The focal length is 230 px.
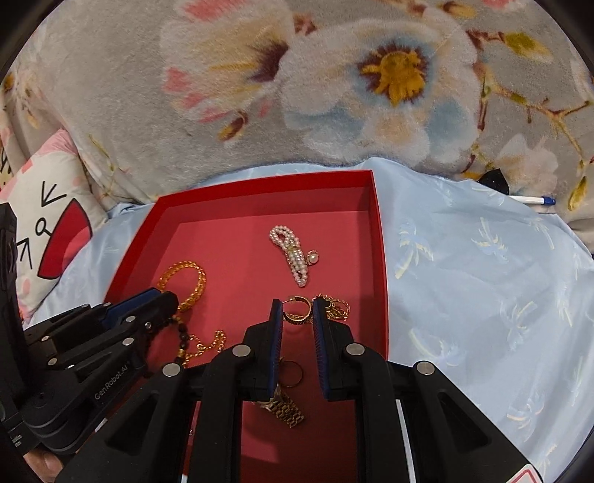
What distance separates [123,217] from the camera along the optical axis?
0.36 metres

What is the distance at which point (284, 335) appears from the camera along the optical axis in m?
0.16

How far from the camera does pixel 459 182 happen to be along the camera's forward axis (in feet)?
0.75

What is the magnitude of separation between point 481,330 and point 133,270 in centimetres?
33.1

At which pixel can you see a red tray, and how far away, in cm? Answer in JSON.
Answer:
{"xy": [379, 238], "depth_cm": 14.2}

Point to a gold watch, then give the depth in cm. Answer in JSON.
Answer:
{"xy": [284, 407], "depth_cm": 12.5}

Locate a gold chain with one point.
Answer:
[334, 307]

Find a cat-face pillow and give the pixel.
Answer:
[48, 223]

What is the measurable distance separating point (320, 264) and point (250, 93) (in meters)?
0.20

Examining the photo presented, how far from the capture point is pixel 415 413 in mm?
52

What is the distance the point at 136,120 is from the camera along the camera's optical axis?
23.4 cm

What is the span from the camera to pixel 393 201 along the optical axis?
206mm

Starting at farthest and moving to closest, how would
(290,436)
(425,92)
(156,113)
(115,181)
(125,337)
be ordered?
1. (115,181)
2. (156,113)
3. (425,92)
4. (290,436)
5. (125,337)

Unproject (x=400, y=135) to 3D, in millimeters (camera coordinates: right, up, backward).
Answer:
(114, 128, -216)

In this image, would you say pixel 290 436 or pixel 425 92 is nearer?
pixel 290 436

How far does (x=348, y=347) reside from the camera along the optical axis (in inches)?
3.02

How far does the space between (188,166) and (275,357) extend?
335 millimetres

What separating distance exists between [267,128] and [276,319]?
232 mm

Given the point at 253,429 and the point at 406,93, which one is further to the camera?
the point at 406,93

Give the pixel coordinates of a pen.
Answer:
(531, 200)

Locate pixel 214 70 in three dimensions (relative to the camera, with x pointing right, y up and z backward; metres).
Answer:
(-0.090, 0.193, -0.179)

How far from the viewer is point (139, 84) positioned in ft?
0.60
